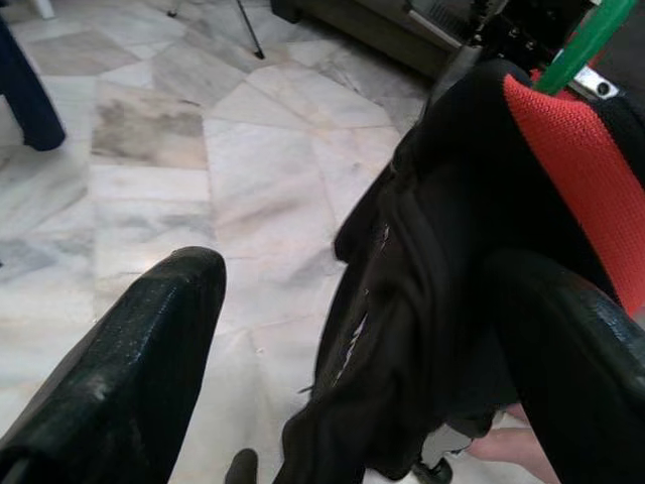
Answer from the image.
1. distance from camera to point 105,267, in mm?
924 millimeters
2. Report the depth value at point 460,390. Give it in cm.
10 centimeters
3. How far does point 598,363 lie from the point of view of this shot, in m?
0.06 meters
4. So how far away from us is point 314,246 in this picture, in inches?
42 inches
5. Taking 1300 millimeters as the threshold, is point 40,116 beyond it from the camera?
Nope
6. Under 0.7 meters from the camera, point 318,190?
Nope
